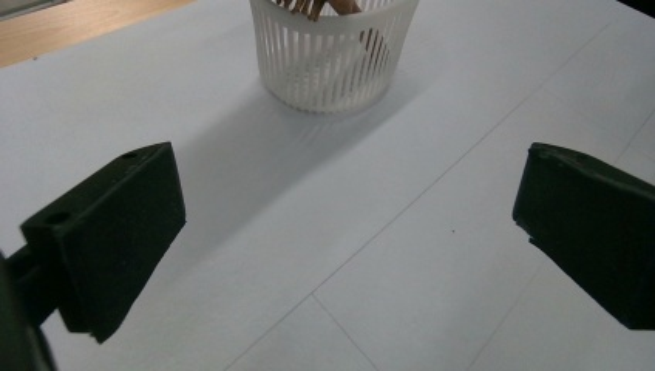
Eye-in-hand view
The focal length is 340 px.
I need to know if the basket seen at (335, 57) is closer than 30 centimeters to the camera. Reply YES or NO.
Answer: YES
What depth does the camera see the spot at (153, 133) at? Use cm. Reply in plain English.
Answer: Estimated at 25.5 centimeters.
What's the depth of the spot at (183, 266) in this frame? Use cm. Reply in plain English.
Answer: Estimated at 20.7 centimeters.
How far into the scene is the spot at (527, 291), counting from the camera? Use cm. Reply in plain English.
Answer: Maybe 22.2 centimeters.
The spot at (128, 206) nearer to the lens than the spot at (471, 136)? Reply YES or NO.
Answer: YES
